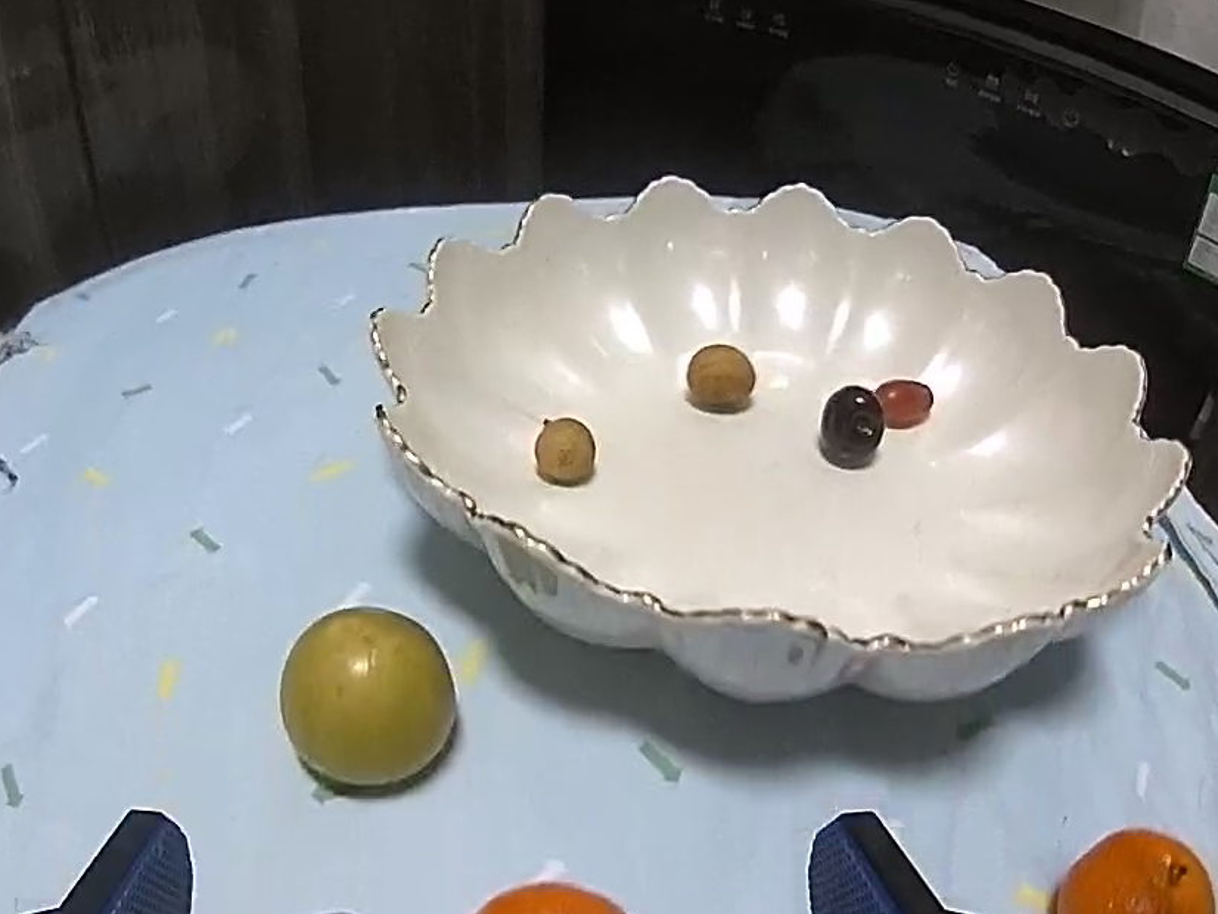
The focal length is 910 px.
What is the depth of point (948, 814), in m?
0.233
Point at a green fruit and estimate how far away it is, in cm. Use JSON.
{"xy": [369, 698], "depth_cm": 22.9}
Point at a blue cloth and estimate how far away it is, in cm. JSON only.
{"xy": [157, 491], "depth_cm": 34.2}
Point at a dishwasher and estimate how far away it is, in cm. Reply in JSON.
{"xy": [922, 77], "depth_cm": 48.3}
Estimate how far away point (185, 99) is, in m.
0.555
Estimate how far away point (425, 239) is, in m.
0.499
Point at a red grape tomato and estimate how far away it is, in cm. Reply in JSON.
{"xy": [904, 403], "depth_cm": 34.6}
